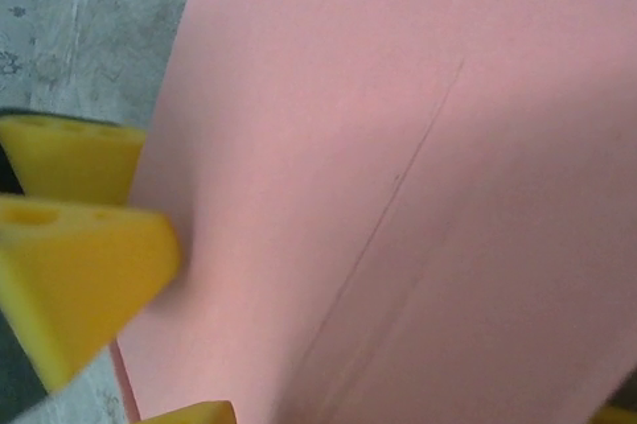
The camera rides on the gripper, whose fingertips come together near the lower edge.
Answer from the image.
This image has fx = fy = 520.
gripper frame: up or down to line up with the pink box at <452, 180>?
Up.
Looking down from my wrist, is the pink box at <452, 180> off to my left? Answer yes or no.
no
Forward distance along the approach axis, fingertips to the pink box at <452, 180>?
About 0.6 cm.
